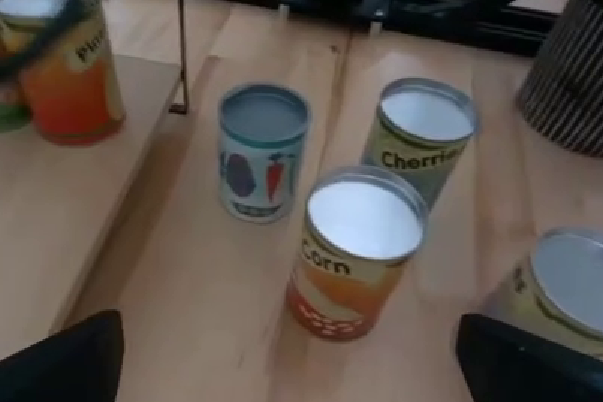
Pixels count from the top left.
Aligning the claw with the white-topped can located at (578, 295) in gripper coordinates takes 15.6 centimetres to the right and 4.9 centimetres down.
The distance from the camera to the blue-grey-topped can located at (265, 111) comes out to 34.0 centimetres.
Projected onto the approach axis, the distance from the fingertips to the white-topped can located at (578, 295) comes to 13.1 centimetres.
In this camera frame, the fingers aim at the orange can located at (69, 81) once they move up.
